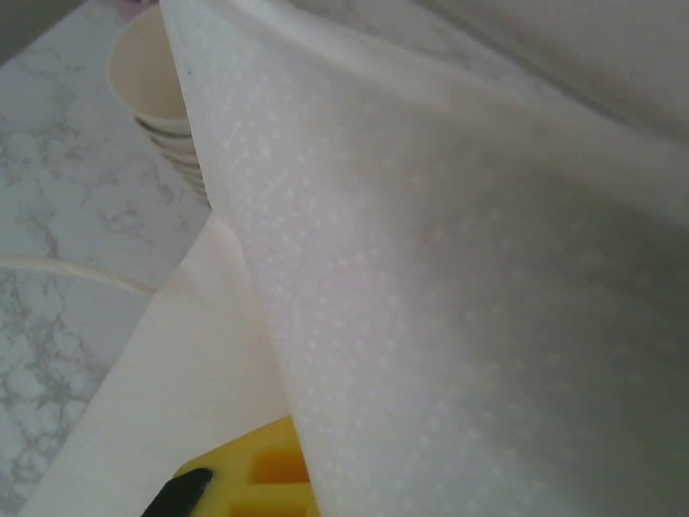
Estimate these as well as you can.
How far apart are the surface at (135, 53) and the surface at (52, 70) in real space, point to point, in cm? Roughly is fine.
Around 35 cm.
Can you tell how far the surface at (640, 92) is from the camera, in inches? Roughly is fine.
Around 18 in.
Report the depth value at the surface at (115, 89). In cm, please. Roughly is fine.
Around 24 cm.
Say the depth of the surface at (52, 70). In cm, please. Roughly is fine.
Around 50 cm.
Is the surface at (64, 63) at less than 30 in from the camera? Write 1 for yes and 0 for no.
1
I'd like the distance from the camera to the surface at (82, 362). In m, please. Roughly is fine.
Around 0.40 m.
